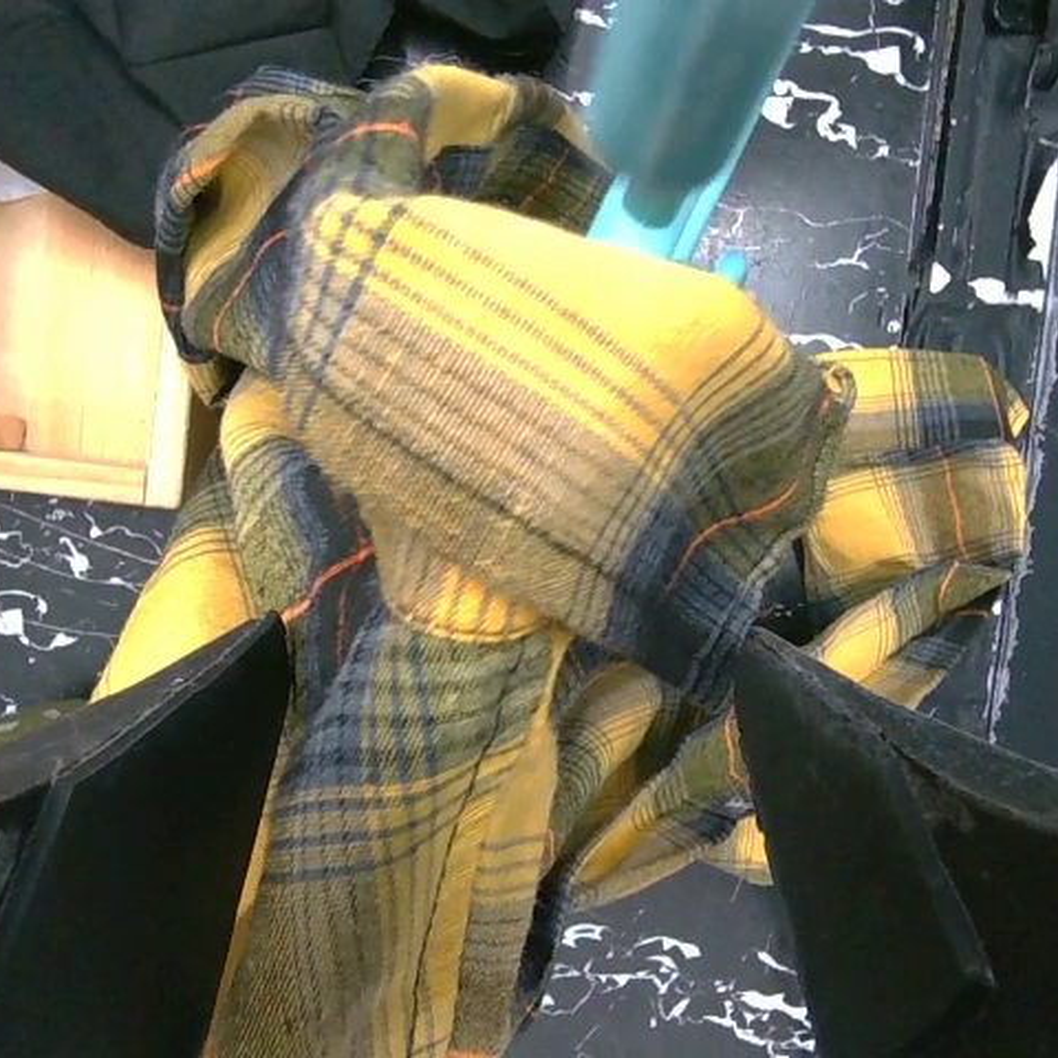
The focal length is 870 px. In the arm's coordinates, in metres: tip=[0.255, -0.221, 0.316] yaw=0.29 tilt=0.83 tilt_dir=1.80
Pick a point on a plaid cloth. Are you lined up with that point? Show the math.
Plaid cloth: at (521, 474)
Where the gripper would land if lowered vertically: (506, 644)
Gap right in the image ≈ -0.001 m
Gap up in the image ≈ 0.028 m
Image right, in the arm's axes = (cos(yaw), sin(yaw)) = (cos(0.29), sin(0.29)) = (0.958, 0.286)
Image up, in the arm's axes = (-sin(yaw), cos(yaw)) = (-0.286, 0.958)
Move = gap right × image right + gap up × image up = -0.001 × (0.958, 0.286) + 0.028 × (-0.286, 0.958) = (-0.009, 0.027) m
Goal = tip + move = (0.255, -0.221) + (-0.009, 0.027) = (0.246, -0.194) m
Length of the move = √((-0.009)² + 0.027²) = 0.028 m
Lined up (within 0.02 m)? 0.028 ≥ 0.02, so no
